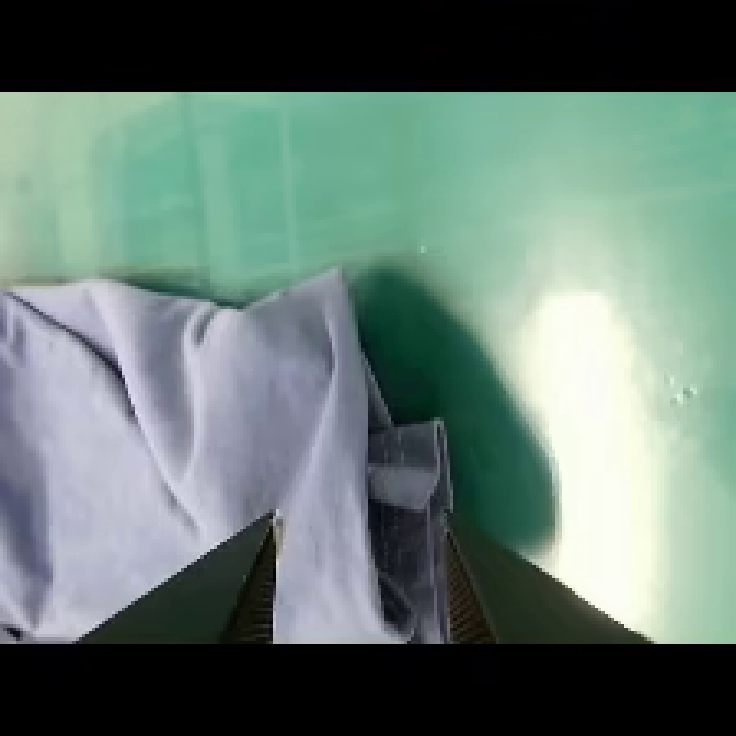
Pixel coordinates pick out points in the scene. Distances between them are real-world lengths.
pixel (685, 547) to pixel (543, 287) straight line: 9.1 centimeters
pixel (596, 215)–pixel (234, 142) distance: 16.0 centimeters
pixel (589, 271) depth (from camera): 23.5 centimeters
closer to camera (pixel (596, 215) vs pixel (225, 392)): pixel (596, 215)
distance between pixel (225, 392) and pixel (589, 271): 13.4 centimeters
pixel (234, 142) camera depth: 32.1 centimeters
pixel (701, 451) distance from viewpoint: 22.2 centimeters
